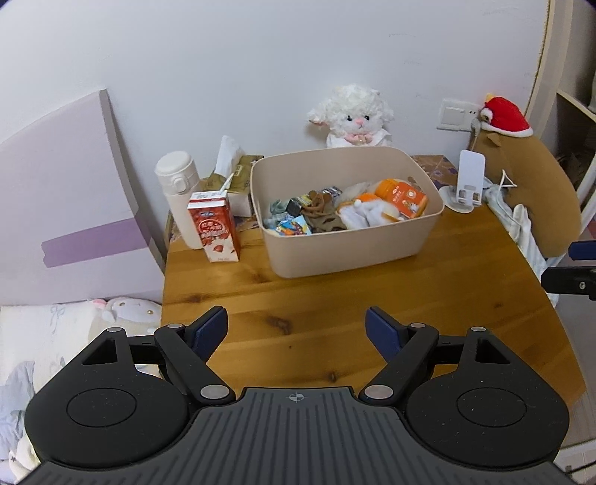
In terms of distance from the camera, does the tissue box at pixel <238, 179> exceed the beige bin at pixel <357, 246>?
yes
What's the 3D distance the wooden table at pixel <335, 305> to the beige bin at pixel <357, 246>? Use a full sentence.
A string stretched from the wooden table at pixel <335, 305> to the beige bin at pixel <357, 246> would measure 4.1 inches.
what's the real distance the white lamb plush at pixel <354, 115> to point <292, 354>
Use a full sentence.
distance from the white lamb plush at pixel <354, 115> to point <292, 354> is roughly 17.8 inches
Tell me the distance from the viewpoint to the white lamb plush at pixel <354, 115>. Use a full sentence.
The estimated depth of the white lamb plush at pixel <354, 115> from the camera is 19.6 inches.
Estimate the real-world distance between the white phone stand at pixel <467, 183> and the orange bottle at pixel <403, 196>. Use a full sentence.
The actual distance between the white phone stand at pixel <467, 183> and the orange bottle at pixel <403, 196> is close to 9.5 inches.
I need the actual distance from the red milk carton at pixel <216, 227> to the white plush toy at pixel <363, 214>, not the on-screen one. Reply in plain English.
Straight-line distance, the red milk carton at pixel <216, 227> to the white plush toy at pixel <363, 214>: 9.1 inches.
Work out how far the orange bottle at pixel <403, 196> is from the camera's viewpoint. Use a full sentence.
The depth at the orange bottle at pixel <403, 196> is 16.2 inches.
